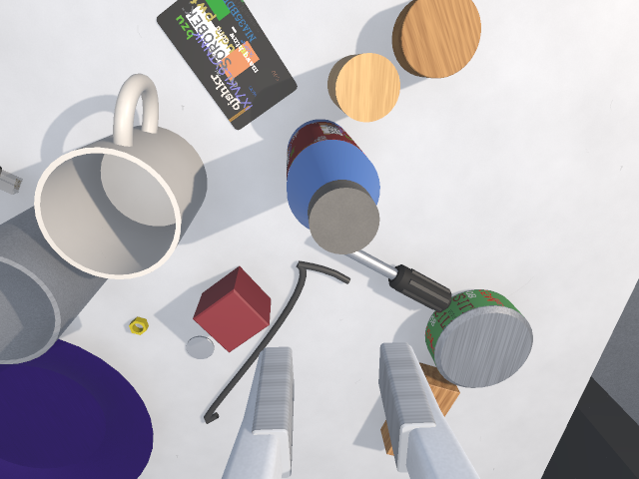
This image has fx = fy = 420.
Would the card remain out ahead of the end effector after it moves 30 centimetres forward?

Nope.

How should the jaws travel relative to themselves to get to the cylinder near (436, 37)?

7.3 centimetres to the right, then 10.7 centimetres up, then 17.3 centimetres forward.

In gripper-forward terms, how far away is the cylinder near (364, 86) from the tips?

14.2 centimetres.

